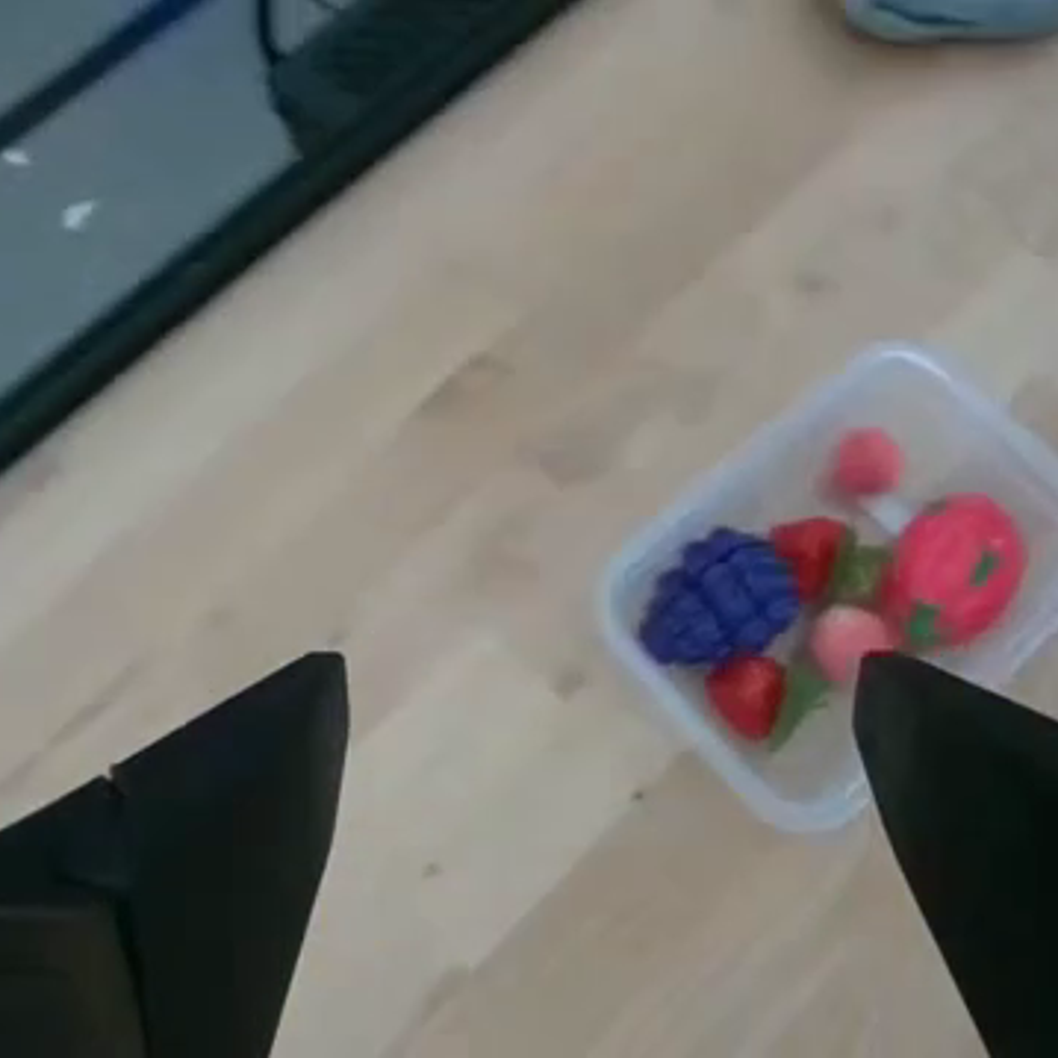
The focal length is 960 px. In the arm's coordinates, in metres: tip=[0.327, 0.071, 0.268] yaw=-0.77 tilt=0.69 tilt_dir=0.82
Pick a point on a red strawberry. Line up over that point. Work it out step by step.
Red strawberry: at (747, 679)
Where the gripper would land: (568, 825)
Error right in the image: about 0.067 m
Error up in the image: about 0.051 m
Image right, in the arm's axes = (cos(yaw), sin(yaw)) = (cos(-0.77), sin(-0.77)) = (0.718, -0.696)
Image up, in the arm's axes = (-sin(yaw), cos(yaw)) = (0.696, 0.718)
Move = error right * image right + error up * image up = 0.067 * (0.718, -0.696) + 0.051 * (0.696, 0.718) = (0.084, -0.010) m
New position = tip + move = (0.327, 0.071) + (0.084, -0.010) = (0.411, 0.061) m
Length of the move = sqrt(0.084^2 + (-0.010)^2) = 0.085 m
Lined up to begin with (within 0.02 m)? 0.085 >= 0.02, so no
